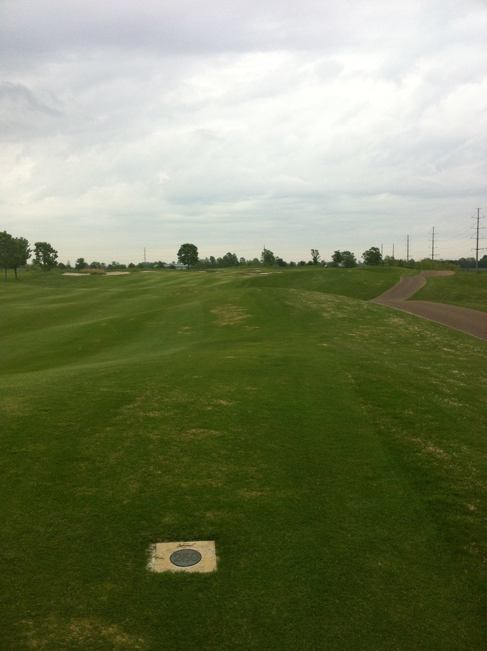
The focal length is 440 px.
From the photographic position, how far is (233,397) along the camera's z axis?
45.7 ft

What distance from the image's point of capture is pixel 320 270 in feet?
243

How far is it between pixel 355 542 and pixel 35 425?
8041mm

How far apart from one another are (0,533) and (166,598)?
10.3 feet

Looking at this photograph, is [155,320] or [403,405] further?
[155,320]

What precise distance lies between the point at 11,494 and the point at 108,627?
3.78 meters

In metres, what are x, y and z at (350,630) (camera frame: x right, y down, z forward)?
(1.45, 4.14, 6.01)

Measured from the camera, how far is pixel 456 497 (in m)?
9.23

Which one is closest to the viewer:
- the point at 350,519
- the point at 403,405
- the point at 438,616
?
the point at 438,616

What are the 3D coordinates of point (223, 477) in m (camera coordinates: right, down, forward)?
(-0.43, 3.24, 9.43)

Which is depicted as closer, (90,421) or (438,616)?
(438,616)

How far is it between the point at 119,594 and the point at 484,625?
519cm

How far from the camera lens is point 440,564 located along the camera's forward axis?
737cm

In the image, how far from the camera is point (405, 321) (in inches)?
1406

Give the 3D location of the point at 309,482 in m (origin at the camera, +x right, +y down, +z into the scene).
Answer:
(1.40, 3.33, 9.41)

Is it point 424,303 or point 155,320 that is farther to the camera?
point 424,303

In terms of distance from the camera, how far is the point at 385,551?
296 inches

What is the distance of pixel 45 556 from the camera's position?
7004 mm

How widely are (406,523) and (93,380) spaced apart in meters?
11.1

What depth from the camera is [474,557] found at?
24.8 ft

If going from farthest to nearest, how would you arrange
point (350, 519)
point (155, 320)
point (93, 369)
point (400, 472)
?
point (155, 320) > point (93, 369) > point (400, 472) > point (350, 519)

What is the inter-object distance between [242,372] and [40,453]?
27.8 ft

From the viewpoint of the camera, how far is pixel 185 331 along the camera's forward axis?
31.0 m
